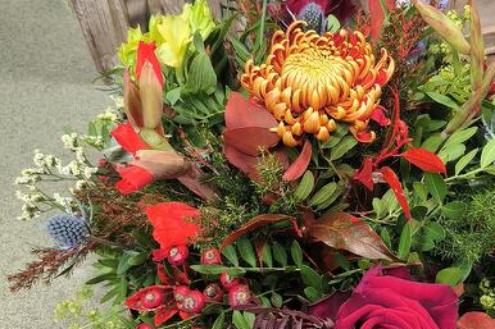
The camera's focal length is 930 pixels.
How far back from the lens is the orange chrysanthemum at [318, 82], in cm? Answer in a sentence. The camera sees the orange chrysanthemum at [318, 82] at a depth of 66.4 cm.
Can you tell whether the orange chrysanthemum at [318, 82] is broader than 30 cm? no
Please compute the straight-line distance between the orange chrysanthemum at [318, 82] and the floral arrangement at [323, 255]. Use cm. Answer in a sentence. As the crow flies, the orange chrysanthemum at [318, 82] to the floral arrangement at [323, 255] is 15.0 cm.
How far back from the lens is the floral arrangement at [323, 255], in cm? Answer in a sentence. The distance between the lens and the floral arrangement at [323, 255] is 74.6 cm.
